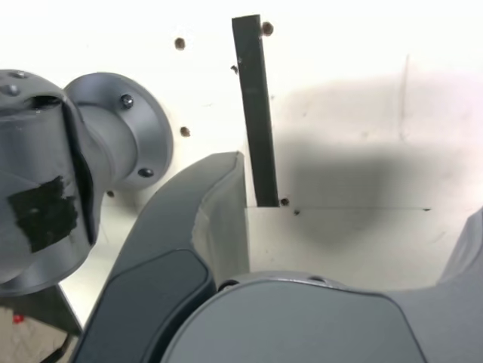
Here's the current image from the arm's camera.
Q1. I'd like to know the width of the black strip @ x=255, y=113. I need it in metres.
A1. 0.019 m

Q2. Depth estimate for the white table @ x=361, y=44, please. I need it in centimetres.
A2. 18.9 cm

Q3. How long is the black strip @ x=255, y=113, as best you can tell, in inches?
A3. 5.9 in

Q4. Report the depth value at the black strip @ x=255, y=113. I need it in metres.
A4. 0.225 m

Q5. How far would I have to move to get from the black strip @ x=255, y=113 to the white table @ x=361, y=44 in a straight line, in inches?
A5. 3.3 in

